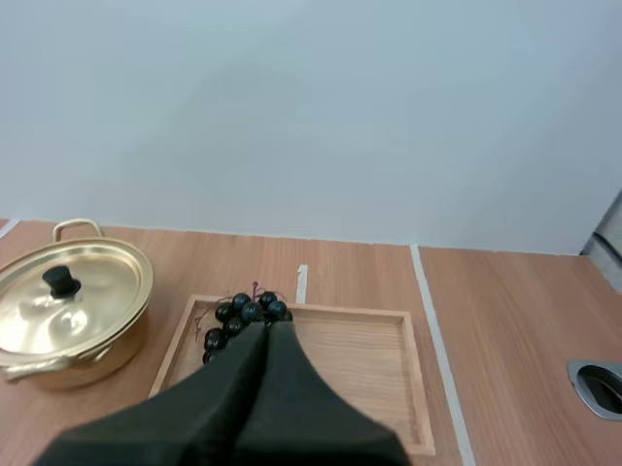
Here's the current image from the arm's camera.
**Question:** what is distance between the black knob at pixel 61,280 and the tray at pixel 360,360
A) 130 millimeters
B) 474 millimeters
C) 308 millimeters
D) 200 millimeters
**Answer:** C

**Question:** Between the grapes at pixel 244,311 and the surface at 400,89, how far is it?
A) 299 millimeters
B) 173 millimeters
**Answer:** A

**Question:** How far is the surface at 186,40 from where the picture was taken?
A) 402 millimeters
B) 252 millimeters
**Answer:** A

